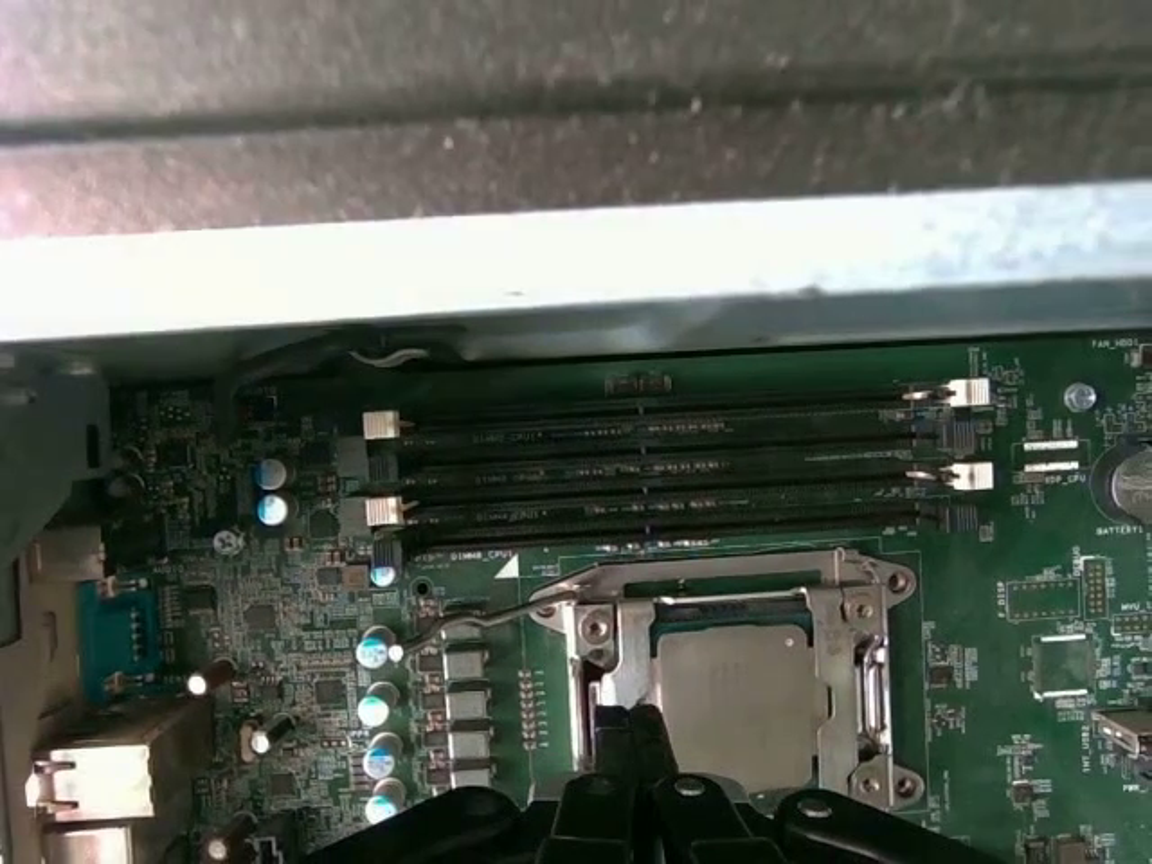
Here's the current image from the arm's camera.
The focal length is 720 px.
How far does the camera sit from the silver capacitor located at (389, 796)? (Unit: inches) 7.3
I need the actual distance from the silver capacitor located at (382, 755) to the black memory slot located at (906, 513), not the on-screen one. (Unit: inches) 5.9
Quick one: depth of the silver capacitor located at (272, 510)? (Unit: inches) 7.0
